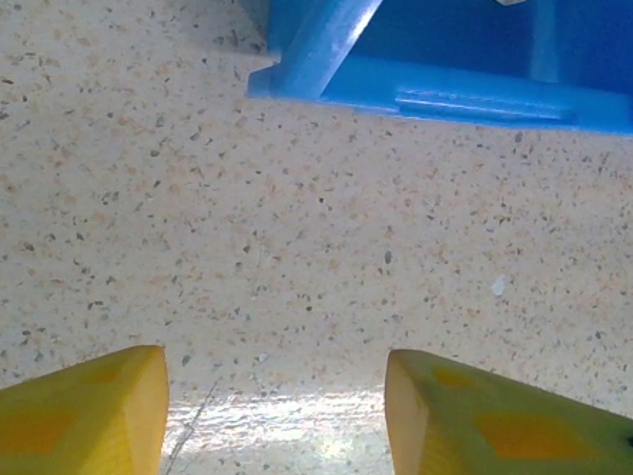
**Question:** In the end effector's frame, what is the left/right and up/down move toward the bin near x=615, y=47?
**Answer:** 0.127 m right, 0.021 m up.

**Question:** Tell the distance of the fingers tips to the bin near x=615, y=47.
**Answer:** About 0.192 m.

